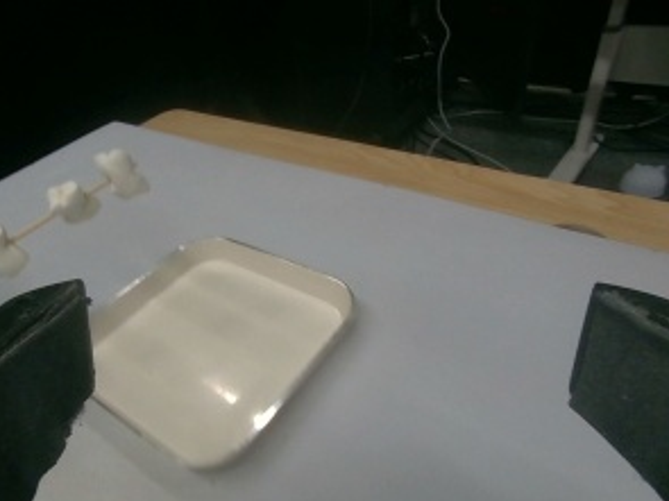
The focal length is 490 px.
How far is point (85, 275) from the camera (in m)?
0.394
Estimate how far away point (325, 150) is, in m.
0.543
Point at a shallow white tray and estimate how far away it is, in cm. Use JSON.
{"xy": [216, 332], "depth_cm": 32.2}
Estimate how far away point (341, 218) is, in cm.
40.5
